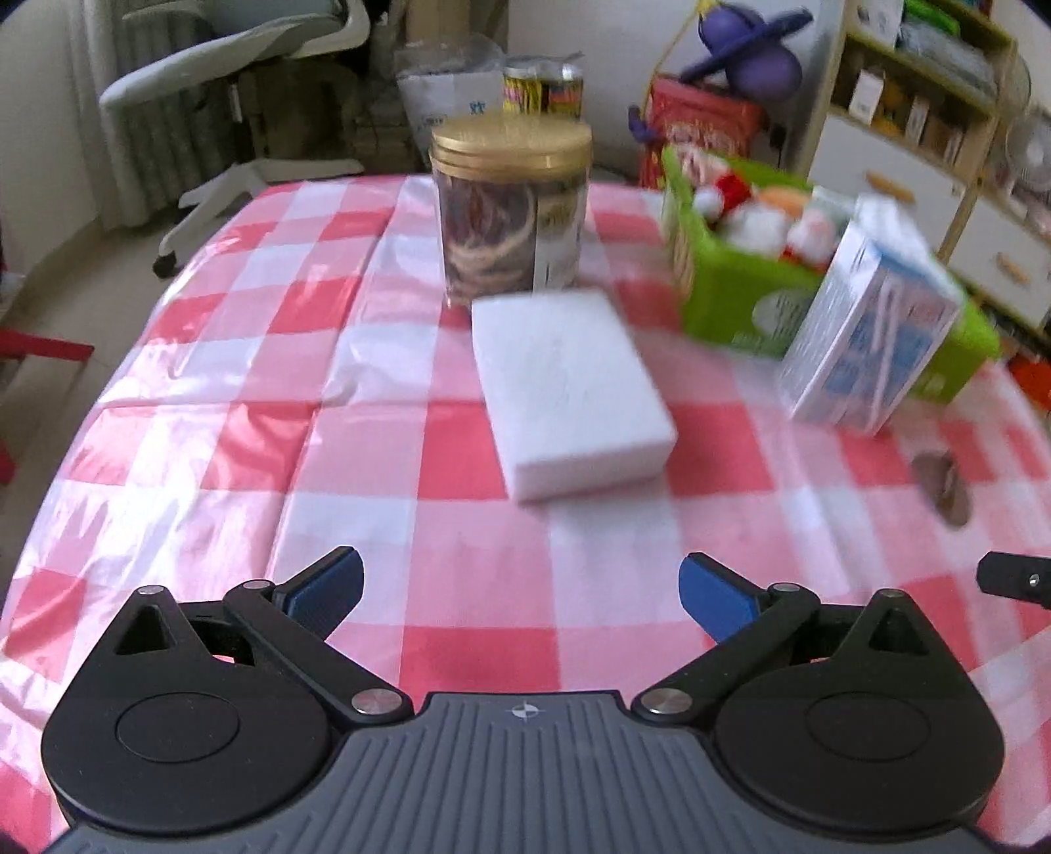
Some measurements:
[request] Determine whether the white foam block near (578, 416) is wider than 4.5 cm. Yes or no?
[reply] Yes.
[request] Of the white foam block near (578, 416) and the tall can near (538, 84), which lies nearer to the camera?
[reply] The white foam block.
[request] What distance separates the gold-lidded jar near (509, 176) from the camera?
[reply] 19.5 cm.
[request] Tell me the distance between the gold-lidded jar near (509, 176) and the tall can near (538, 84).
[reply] 10.1 cm.
